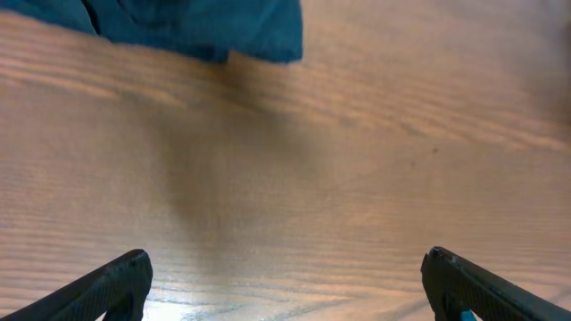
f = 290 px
When point column 11, row 74 and point column 529, row 213 are compared by camera distance, the farther is point column 529, row 213.
The range from the camera to point column 491, row 198 is 35.9 centimeters.
In this image, the depth of point column 541, row 174 is roughly 39.1 centimeters.
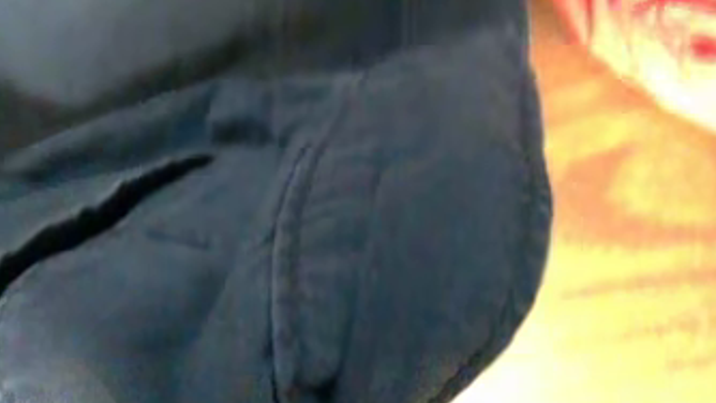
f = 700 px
The range from the camera to point column 511, row 5 is 28.1 centimeters.
In this image, the depth of point column 153, row 140 is roughly 27.6 centimeters.
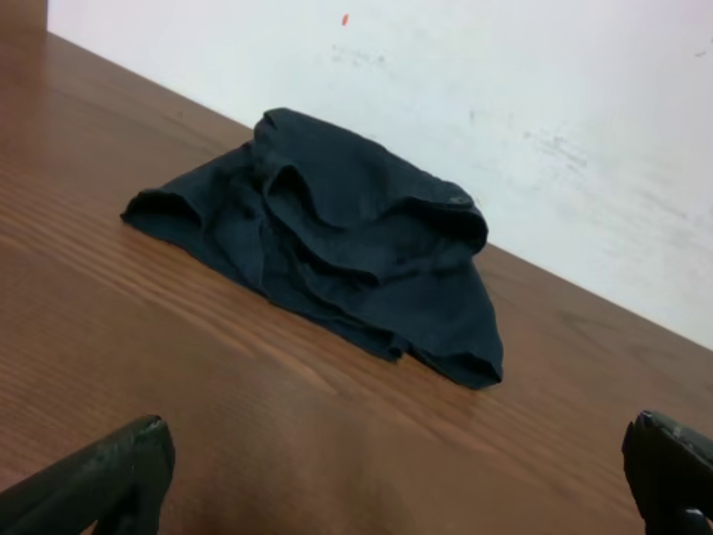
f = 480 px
The range from the camera to point column 687, row 42 is 46.5 centimeters.
In this image, the depth of point column 174, row 168 is roughly 48.4 centimeters.
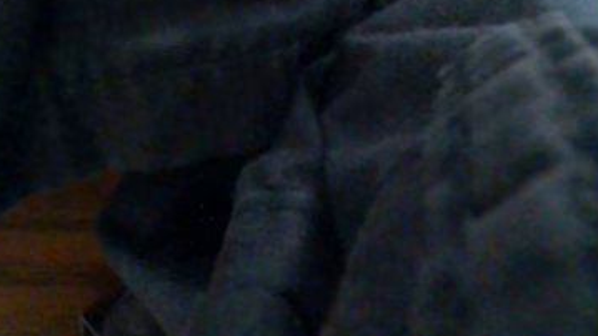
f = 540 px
The range from the camera to point column 174, row 153 is 11.6 centimeters.
In this image, the depth of point column 383, row 45 is roughly 11.1 centimeters.
